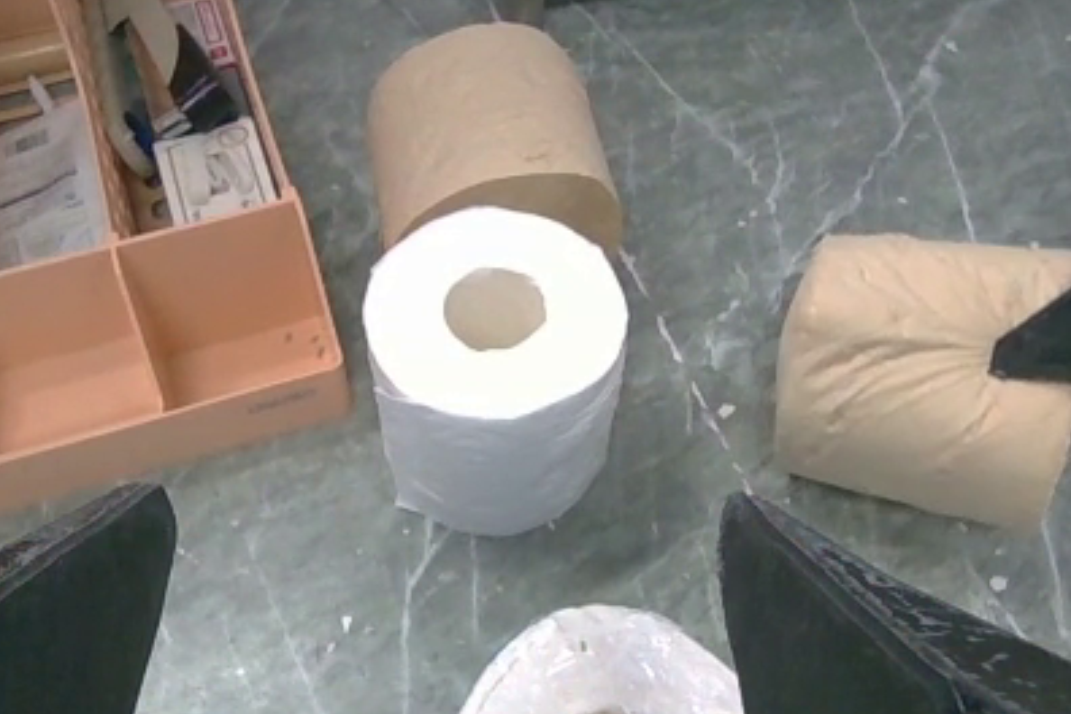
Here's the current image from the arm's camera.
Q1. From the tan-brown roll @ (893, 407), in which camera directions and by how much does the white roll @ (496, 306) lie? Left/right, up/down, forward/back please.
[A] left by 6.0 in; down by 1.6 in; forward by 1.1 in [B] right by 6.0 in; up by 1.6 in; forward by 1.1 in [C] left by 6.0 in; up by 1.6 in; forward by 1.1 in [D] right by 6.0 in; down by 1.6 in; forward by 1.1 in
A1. C

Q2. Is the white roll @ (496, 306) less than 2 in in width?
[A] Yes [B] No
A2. B

